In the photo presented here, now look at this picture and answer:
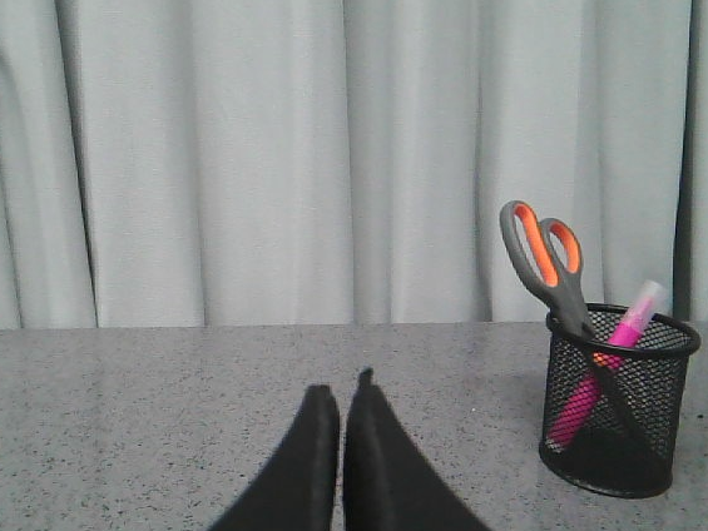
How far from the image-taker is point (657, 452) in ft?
1.242

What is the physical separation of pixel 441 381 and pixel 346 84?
0.976 feet

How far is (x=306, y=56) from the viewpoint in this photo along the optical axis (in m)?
0.577

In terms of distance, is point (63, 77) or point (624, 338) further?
point (63, 77)

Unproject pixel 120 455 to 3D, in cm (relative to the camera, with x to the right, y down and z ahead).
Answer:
(-15.3, 12.5, 41.0)

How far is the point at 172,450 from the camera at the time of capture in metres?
0.417

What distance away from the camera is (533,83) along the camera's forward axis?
24.35 inches

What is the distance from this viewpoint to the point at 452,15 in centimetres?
60.8

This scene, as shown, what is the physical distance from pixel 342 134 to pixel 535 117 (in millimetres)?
197

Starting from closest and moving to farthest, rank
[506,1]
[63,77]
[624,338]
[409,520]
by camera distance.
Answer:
1. [409,520]
2. [624,338]
3. [63,77]
4. [506,1]

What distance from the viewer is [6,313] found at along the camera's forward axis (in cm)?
61.3

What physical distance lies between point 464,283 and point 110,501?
431 millimetres

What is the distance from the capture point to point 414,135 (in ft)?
2.047

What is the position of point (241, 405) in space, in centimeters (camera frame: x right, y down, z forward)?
(-8.7, 10.8, 48.0)

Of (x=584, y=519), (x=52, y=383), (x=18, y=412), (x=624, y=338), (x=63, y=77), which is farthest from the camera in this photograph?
(x=63, y=77)

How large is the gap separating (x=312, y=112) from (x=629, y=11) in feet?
1.155

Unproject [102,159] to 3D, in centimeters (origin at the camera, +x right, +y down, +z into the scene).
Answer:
(-24.0, -10.1, 58.5)

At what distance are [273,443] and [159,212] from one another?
28.4cm

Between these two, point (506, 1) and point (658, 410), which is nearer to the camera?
point (658, 410)

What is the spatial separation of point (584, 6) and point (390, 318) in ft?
1.196

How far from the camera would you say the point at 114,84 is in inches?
22.38

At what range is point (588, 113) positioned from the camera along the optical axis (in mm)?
624
